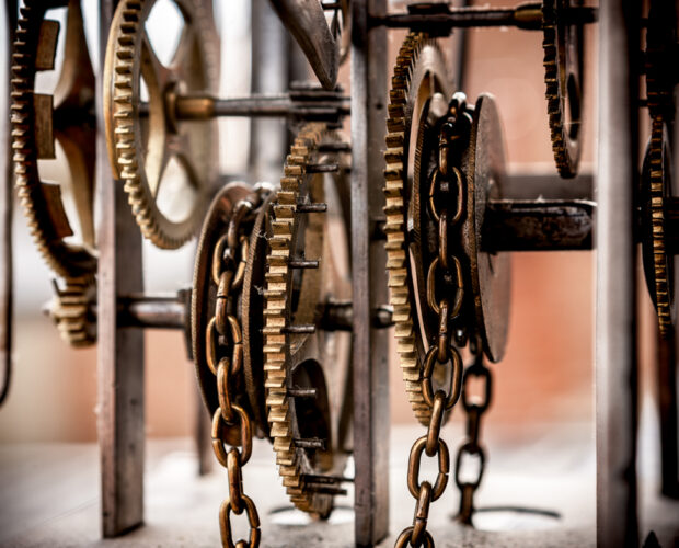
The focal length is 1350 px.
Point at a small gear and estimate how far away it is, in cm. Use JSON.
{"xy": [398, 174], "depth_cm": 31.6}
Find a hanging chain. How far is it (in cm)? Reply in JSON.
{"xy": [472, 432], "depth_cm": 39.7}
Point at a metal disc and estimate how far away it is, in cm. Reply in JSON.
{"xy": [478, 200], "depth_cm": 33.1}
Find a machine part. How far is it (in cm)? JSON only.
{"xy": [300, 320], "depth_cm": 34.4}
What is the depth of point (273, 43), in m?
0.466
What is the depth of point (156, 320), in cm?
37.2
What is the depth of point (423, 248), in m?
0.323
